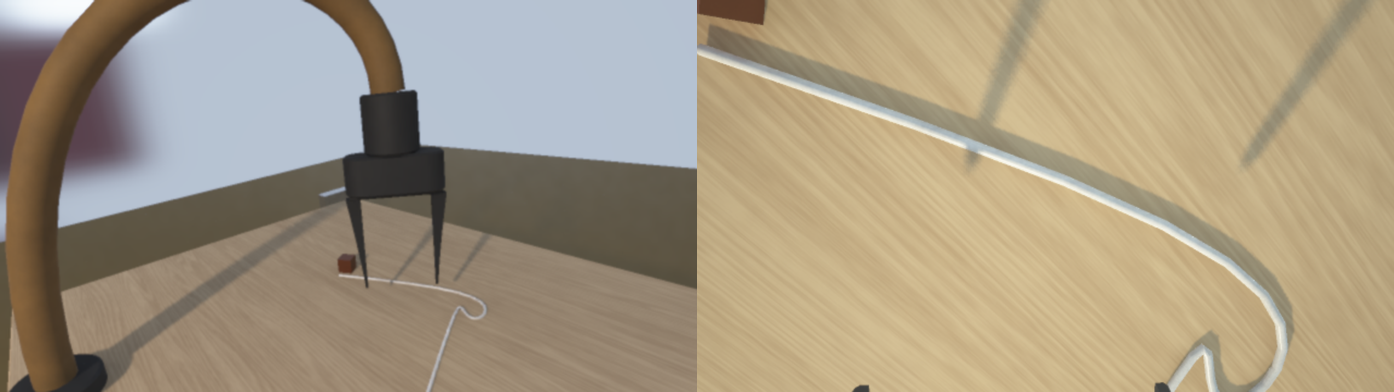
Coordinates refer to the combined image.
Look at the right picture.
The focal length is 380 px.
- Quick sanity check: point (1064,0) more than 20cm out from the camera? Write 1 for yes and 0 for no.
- 0
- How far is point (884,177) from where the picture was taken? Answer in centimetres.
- approximately 13.0cm
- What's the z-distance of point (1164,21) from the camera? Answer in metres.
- approximately 0.115m
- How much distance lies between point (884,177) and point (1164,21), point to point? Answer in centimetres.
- approximately 10.2cm
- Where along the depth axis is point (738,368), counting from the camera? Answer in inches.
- approximately 6.1in
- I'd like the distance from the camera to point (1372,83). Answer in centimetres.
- approximately 12.0cm
